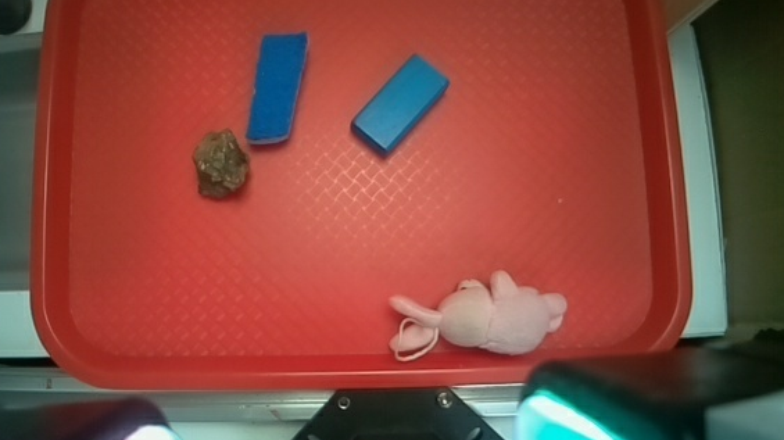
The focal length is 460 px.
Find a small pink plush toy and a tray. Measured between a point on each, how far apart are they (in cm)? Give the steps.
Small pink plush toy: at (490, 317), depth ~ 26.6 cm
Tray: at (351, 351), depth ~ 28.4 cm
Difference across the image ~ 8.4 cm
Depth difference = 28.4 - 26.6 = 1.8 cm
Straight-line distance = sqrt(difference across the image**2 + depth difference**2) = sqrt(8.4**2 + 1.8**2) = 8.6 cm
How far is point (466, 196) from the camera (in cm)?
29.3
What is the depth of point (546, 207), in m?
0.293
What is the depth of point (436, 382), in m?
0.268
